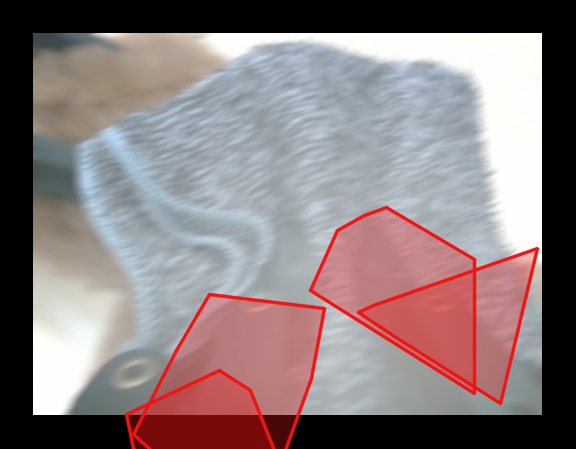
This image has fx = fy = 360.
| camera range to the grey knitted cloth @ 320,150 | 10cm. |
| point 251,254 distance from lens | 10cm. |
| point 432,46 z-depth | 30cm. |
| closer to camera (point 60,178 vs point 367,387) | Point 367,387. |
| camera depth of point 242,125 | 12cm. |
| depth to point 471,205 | 12cm. |
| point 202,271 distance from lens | 10cm. |
